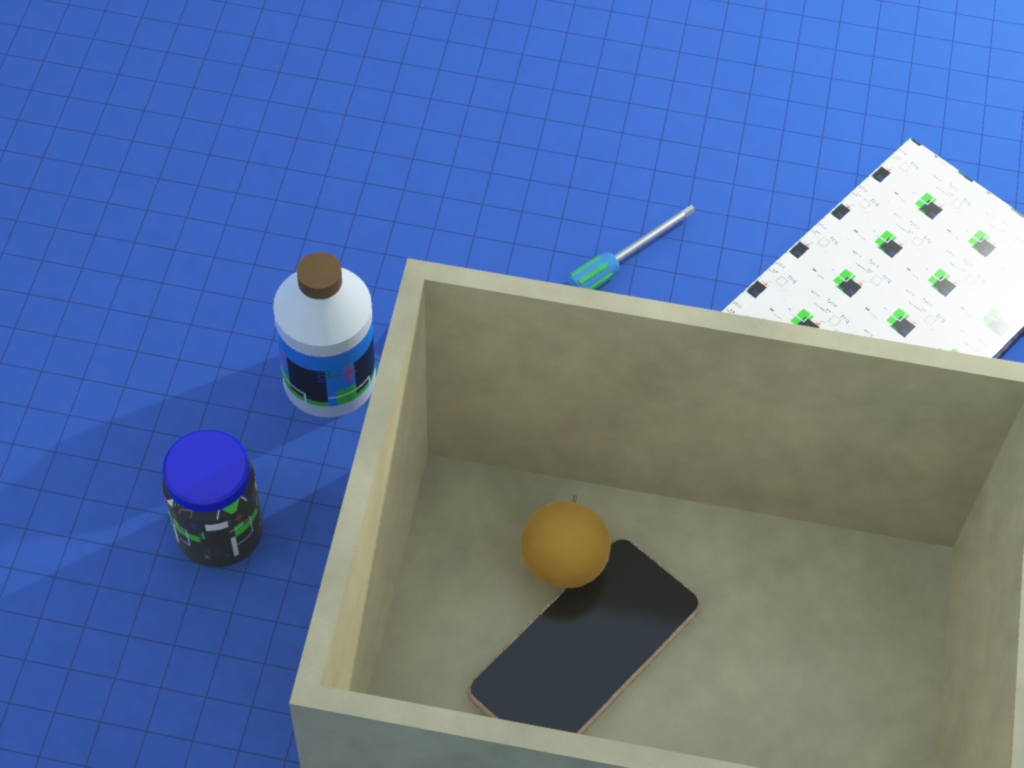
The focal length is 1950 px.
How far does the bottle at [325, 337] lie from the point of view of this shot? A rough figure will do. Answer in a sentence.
Judging by eye, the bottle at [325, 337] is 1.3 metres from the camera.

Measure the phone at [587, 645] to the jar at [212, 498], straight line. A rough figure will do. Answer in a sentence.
The straight-line distance between the phone at [587, 645] and the jar at [212, 498] is 0.3 metres.

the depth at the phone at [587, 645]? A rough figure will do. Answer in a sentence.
Seen from the camera, the phone at [587, 645] lies at a depth of 1.3 metres.

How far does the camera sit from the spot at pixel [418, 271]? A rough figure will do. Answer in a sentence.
From the viewpoint of this photo, the spot at pixel [418, 271] is 1.2 metres away.

